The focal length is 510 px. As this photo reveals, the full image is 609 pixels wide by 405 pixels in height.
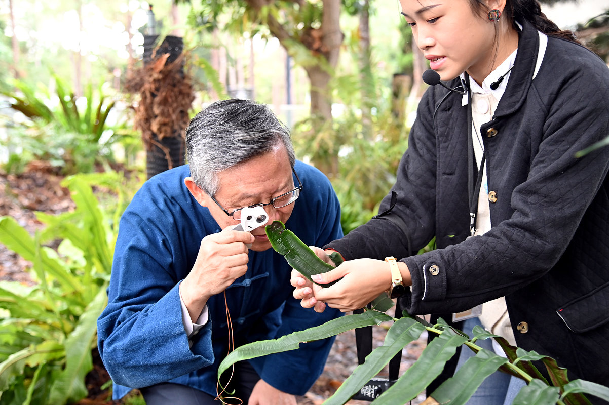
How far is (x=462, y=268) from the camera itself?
1135 mm

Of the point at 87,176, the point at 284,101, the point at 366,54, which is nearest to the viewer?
the point at 87,176

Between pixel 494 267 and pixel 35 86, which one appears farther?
pixel 35 86

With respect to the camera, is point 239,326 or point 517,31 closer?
point 517,31

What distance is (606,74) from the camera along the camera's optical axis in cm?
113

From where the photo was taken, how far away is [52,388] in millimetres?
2344

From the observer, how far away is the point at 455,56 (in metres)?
1.21

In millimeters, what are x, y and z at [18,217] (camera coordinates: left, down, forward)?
(3271, 177, 5855)

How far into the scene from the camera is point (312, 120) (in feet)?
17.5

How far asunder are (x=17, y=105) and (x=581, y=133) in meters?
8.44

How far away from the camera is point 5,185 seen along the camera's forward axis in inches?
261

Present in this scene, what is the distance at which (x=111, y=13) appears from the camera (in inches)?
1235

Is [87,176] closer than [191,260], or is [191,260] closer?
[191,260]

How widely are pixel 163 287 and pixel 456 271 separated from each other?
0.92 metres

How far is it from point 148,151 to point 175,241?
1.75m

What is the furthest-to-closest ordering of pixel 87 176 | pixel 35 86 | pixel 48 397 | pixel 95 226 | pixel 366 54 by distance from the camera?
pixel 35 86 → pixel 366 54 → pixel 87 176 → pixel 95 226 → pixel 48 397

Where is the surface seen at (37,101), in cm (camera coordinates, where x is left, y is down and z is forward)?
(409, -155, 785)

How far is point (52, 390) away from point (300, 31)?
4.21 meters

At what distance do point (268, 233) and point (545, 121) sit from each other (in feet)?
2.34

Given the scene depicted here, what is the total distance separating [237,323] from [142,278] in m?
0.42

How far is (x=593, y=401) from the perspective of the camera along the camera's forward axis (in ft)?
4.12

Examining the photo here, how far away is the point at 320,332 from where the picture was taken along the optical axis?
1.02 metres

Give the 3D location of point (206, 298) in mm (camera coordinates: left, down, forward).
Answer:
(278, 273, 1450)
